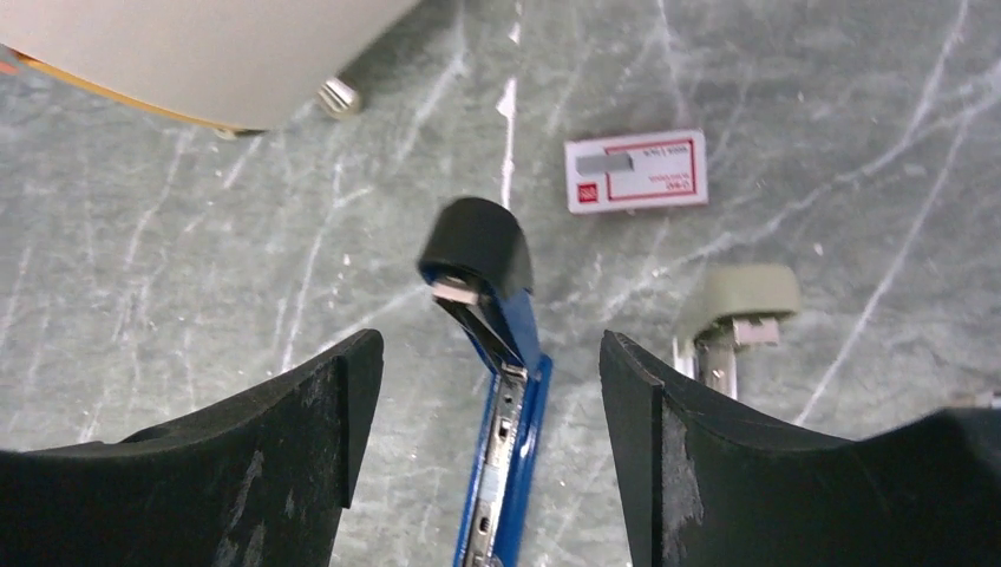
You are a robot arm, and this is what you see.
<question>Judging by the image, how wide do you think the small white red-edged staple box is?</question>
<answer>About 3.7 cm</answer>
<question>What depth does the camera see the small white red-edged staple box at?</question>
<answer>About 25.8 cm</answer>
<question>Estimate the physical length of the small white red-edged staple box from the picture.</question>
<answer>About 6.9 cm</answer>
